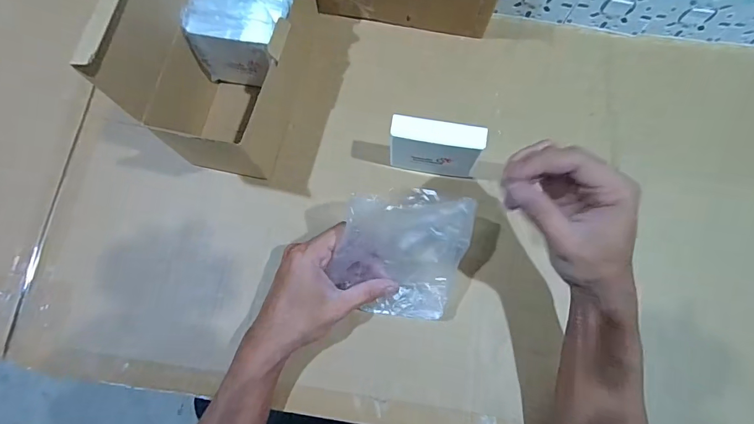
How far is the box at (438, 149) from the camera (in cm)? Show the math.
Edge pixels: (390, 132), (486, 147)
True size ≈ 9.6 cm
Size in pixels = √((486 − 390)² + (147 − 132)²) = 97 px
Focal length ≈ 400 px
Depth = focal length × true size / size in pixels = 400 × 9.6 / 97 = 39.6 cm
